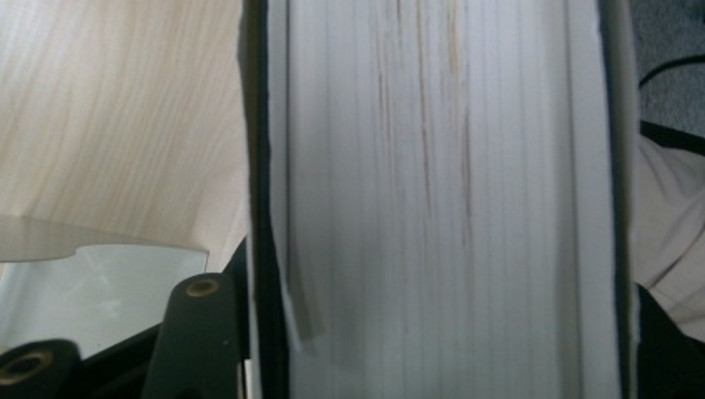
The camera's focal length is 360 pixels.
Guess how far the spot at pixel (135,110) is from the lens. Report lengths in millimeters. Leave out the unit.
258
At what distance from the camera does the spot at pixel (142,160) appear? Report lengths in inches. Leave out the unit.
10
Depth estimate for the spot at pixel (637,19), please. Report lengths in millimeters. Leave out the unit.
987
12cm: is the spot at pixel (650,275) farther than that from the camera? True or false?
True.
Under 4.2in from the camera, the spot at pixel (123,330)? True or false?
False.
